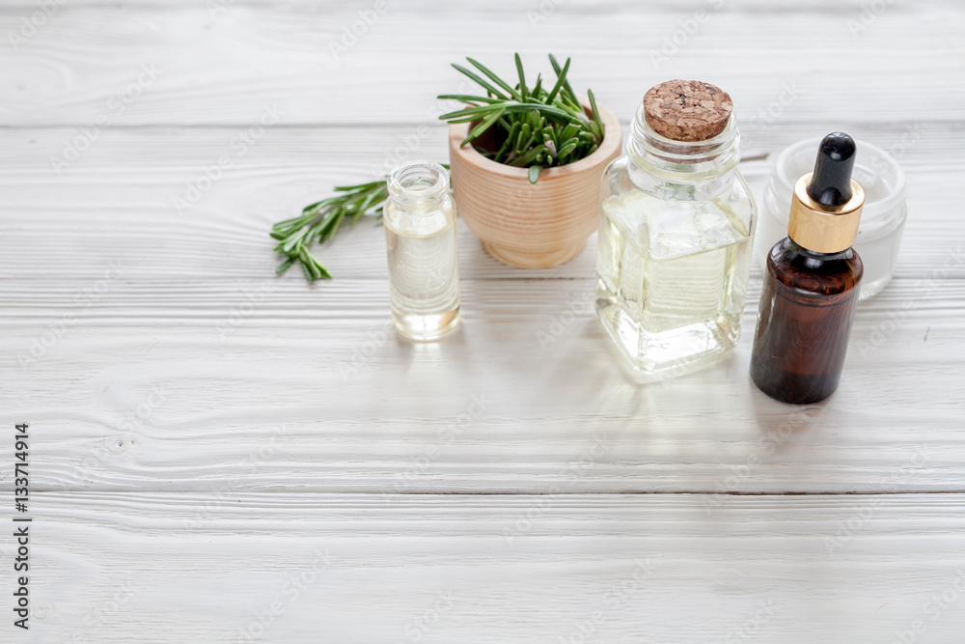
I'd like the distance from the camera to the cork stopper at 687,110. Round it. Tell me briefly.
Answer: 53 centimetres or so.
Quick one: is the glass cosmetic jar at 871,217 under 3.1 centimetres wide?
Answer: No.
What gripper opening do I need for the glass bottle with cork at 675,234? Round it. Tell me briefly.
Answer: Maybe 6 centimetres.
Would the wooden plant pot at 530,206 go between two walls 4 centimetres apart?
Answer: No.
